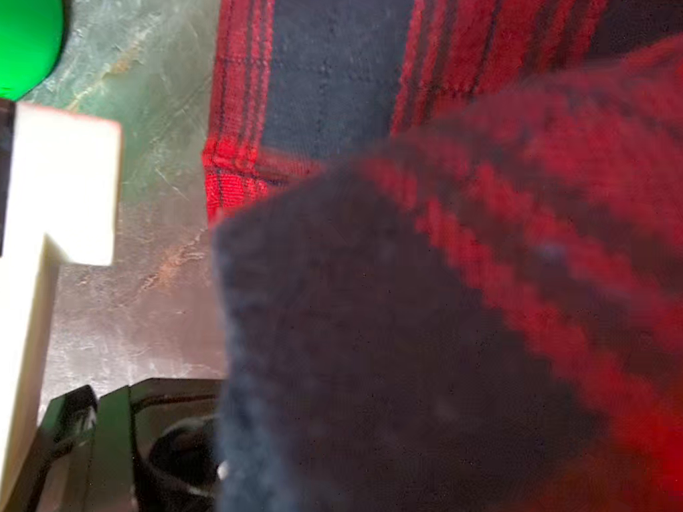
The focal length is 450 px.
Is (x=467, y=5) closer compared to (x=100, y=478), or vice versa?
(x=100, y=478)

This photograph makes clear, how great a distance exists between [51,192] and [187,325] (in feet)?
0.412

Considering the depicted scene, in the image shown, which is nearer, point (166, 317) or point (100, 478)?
point (100, 478)

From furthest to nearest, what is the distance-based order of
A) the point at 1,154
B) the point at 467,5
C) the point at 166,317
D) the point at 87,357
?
1. the point at 87,357
2. the point at 166,317
3. the point at 467,5
4. the point at 1,154

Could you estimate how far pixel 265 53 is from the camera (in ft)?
0.476

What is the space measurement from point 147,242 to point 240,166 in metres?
0.090

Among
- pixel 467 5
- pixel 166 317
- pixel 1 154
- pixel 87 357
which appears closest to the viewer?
pixel 1 154

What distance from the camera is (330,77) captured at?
13.6 centimetres

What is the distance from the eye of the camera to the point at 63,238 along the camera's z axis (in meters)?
0.093

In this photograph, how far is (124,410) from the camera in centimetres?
11.8

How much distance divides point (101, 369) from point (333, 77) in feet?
0.660

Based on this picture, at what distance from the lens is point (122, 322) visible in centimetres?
23.3

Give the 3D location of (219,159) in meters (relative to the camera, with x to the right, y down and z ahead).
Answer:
(-0.045, -0.032, 0.165)

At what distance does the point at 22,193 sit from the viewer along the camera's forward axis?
0.089 metres

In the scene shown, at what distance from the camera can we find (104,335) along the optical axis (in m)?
0.241

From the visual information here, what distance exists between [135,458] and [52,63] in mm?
240

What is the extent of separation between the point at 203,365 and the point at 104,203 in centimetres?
12.4

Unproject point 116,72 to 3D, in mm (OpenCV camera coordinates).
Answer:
(-114, -86, 230)

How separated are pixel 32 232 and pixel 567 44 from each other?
0.123 m

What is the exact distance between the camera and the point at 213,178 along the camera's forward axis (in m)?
0.168

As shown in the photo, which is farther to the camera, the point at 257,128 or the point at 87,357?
the point at 87,357

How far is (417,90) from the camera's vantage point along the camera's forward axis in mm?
125

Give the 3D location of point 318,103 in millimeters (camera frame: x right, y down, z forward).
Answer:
(-7, -42, 139)
